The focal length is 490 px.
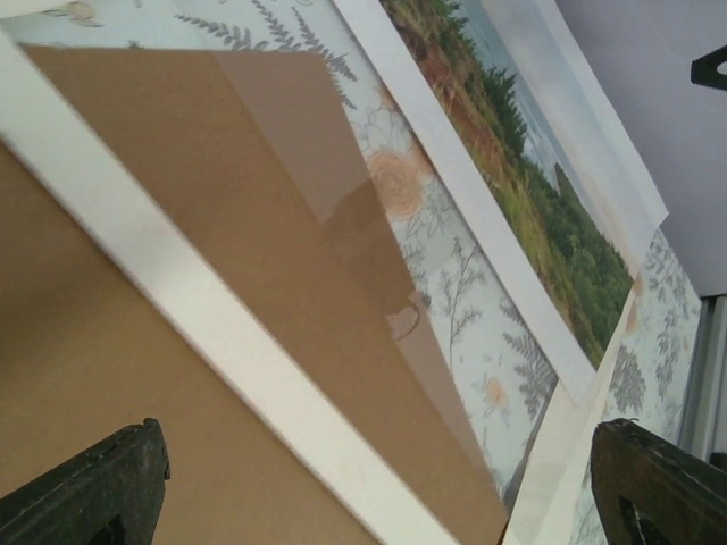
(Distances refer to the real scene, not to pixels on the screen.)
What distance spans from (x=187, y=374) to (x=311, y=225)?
86 mm

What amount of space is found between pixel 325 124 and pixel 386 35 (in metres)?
0.09

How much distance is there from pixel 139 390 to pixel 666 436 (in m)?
0.41

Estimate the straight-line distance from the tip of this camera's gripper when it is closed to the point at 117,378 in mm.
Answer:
106

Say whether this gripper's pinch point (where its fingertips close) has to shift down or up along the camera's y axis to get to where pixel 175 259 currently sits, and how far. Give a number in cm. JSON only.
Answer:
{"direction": "up", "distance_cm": 3.9}

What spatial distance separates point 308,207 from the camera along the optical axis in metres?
0.23

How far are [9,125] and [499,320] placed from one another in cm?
25.1

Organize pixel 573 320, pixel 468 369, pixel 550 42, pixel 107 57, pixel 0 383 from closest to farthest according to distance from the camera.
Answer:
pixel 0 383 < pixel 107 57 < pixel 468 369 < pixel 573 320 < pixel 550 42

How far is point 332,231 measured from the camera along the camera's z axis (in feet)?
0.76

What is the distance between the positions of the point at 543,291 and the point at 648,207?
0.781 ft

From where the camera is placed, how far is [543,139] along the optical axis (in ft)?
1.27

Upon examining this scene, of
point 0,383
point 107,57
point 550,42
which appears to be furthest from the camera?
point 550,42

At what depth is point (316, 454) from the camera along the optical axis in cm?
19.8

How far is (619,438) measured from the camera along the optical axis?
8.3cm

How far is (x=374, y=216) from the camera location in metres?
0.25

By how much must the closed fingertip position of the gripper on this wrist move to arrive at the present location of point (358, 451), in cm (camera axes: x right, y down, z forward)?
(-0.5, 4.3, 11.6)

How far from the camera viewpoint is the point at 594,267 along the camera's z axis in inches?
15.26

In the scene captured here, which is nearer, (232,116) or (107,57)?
(107,57)

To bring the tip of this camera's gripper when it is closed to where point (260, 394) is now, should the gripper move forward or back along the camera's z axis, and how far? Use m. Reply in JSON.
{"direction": "forward", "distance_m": 0.095}

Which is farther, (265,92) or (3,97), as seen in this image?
(265,92)

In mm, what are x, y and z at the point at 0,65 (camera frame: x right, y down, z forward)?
(-121, -69, 163)

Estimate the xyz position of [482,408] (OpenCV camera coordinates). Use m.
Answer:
(0.065, 0.074, 0.268)

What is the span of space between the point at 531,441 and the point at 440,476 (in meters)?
0.08

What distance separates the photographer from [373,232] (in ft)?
0.82

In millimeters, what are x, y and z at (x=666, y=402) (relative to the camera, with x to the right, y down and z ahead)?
(255, 110, 410)

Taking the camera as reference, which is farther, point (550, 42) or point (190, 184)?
point (550, 42)

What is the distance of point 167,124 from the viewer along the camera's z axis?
7.66 inches
